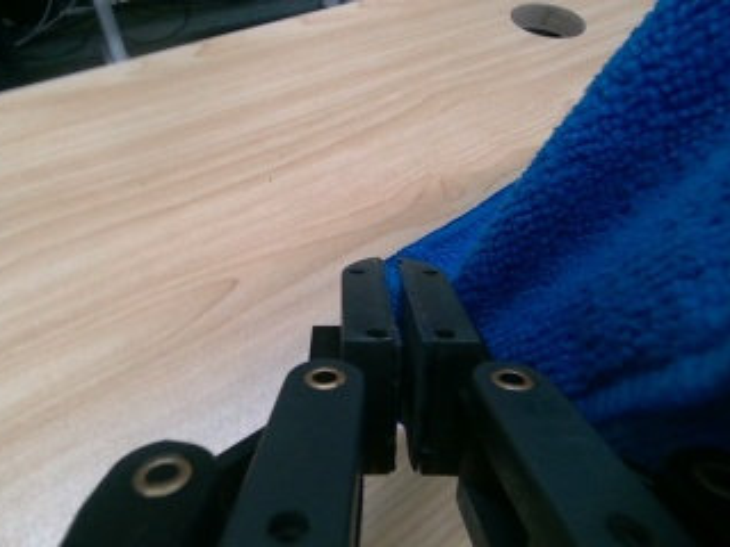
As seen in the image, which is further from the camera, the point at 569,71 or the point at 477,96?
the point at 569,71

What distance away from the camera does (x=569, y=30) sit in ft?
1.10

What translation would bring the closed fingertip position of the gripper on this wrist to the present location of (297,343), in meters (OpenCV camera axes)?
(-0.027, 0.017, 0.058)

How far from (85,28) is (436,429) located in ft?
6.03

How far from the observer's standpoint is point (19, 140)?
226 millimetres

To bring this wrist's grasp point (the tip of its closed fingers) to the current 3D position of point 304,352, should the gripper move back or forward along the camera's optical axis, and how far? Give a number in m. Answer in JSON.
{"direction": "forward", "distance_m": 0.056}

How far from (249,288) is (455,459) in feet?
0.40

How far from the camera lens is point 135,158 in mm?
224

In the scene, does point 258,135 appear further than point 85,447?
Yes

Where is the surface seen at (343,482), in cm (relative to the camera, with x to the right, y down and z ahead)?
(-0.2, 2.2, 5.2)

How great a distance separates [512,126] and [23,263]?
233 millimetres

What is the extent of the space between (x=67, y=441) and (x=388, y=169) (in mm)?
167

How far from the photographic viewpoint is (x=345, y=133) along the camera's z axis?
0.812 ft

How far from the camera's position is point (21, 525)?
0.427 feet

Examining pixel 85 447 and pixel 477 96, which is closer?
pixel 85 447

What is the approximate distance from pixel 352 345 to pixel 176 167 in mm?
177

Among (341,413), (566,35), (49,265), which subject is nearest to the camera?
(341,413)

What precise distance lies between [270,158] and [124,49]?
1355 millimetres

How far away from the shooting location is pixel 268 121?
0.25 m

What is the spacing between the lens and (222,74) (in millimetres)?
272

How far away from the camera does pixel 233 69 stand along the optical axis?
0.28 meters

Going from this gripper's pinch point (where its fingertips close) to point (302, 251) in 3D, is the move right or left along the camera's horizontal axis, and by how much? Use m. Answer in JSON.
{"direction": "left", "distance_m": 0.029}

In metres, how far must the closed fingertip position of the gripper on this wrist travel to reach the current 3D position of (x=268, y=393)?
0.07

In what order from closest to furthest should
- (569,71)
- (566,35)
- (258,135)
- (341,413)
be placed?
(341,413), (258,135), (569,71), (566,35)

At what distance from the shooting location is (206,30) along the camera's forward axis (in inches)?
60.46

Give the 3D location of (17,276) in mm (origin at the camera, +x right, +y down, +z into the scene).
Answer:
(-131, 1, 179)

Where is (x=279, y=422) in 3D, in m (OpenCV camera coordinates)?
(-0.011, 0.019, 0.062)
